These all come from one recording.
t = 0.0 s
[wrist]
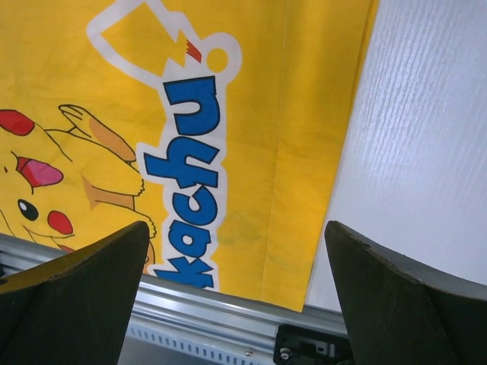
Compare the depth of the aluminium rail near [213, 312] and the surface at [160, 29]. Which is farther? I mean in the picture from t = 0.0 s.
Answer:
The aluminium rail near [213, 312]
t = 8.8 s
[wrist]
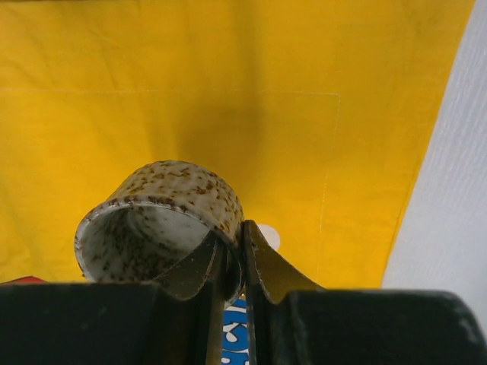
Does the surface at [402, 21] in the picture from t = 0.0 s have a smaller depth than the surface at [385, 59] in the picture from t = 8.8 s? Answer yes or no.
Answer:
No
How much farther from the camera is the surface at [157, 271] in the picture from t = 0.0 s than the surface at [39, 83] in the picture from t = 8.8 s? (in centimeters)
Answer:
18.3 cm
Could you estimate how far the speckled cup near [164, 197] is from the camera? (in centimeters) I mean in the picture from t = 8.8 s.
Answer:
10.9 cm
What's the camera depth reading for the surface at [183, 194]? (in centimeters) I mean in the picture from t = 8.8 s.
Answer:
11.3 cm
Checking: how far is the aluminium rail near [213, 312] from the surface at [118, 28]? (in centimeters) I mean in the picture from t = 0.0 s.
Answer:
30.7 cm
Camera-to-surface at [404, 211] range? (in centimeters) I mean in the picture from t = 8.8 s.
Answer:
18.3 cm
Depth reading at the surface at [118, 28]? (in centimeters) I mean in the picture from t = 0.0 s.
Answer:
21.1 cm
